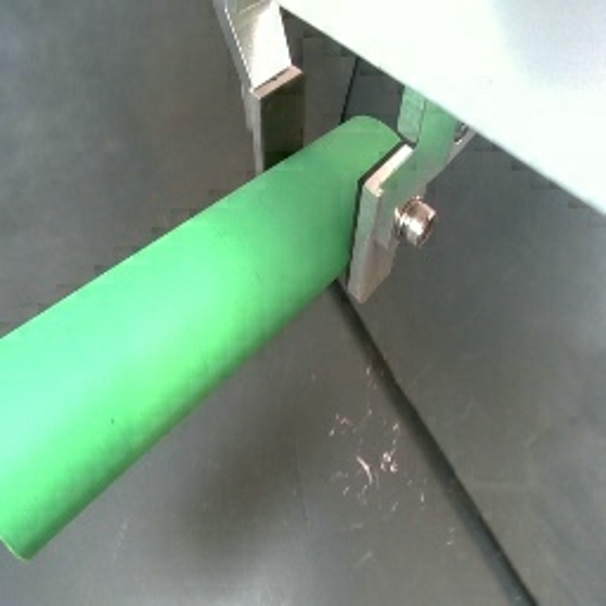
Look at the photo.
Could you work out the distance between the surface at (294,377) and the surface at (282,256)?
13.5 cm.

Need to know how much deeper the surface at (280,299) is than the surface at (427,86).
5.3 cm.

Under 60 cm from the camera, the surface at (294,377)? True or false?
True.

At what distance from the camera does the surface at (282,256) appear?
12.5 cm.

